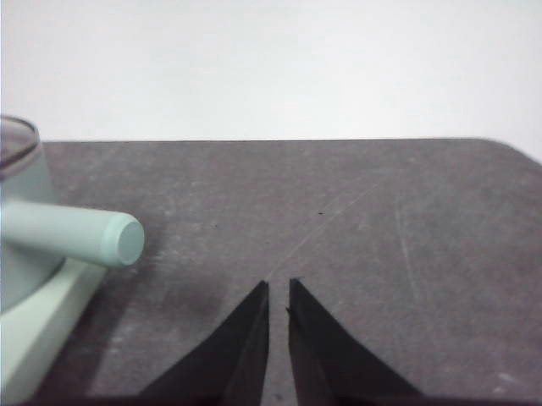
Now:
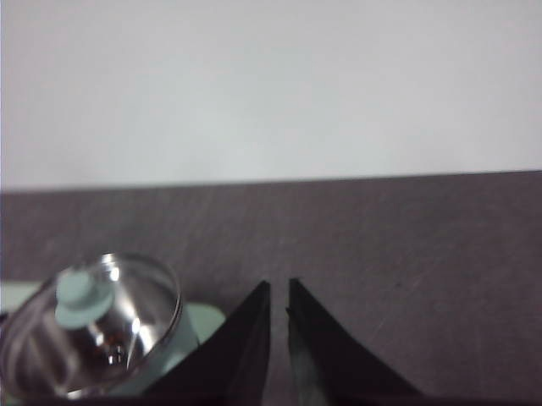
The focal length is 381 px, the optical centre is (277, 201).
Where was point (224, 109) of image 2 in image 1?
[135, 50]
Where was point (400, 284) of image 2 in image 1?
[323, 212]
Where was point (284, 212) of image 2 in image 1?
[199, 162]
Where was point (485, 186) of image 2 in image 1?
[403, 146]
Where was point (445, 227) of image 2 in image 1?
[366, 172]
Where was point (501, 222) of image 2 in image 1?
[420, 169]
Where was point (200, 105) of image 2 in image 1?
[106, 43]
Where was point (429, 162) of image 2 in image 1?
[350, 125]
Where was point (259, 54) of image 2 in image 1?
out of view
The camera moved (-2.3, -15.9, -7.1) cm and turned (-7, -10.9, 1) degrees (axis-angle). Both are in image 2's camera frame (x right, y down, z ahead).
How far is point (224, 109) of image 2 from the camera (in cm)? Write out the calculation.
Same point in image 1: (135, 50)
Lens distortion: small
Corrected for the turn = (135, 50) rotated by (7, 10.9, -1) degrees = (205, 5)
Parallax in y = 5 − 109 = -104 px
Pixels from centre = 5 − 201 = -196 px
Depth = (focal length × move down − pixels from centre × move ahead) / parallax = (381 × (-15.9) − (-196) × (-7.1)) / (-104) = (-6057.9 − 1391.6) / (-104) = -7449.5 / (-104) = 71.6 cm
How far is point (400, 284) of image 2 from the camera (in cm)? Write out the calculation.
Same point in image 1: (323, 212)
Lens distortion: small
Corrected for the turn = (323, 212) rotated by (7, 10.9, -1) degrees = (399, 163)
Parallax in y = 163 − 284 = -121 px
Pixels from centre = 163 − 201 = -38 px
Depth = (focal length × move down − pixels from centre × move ahead) / parallax = (381 × (-15.9) − (-38) × (-7.1)) / (-121) = (-6057.9 − 269.8) / (-121) = -6327.7 / (-121) = 52.3 cm
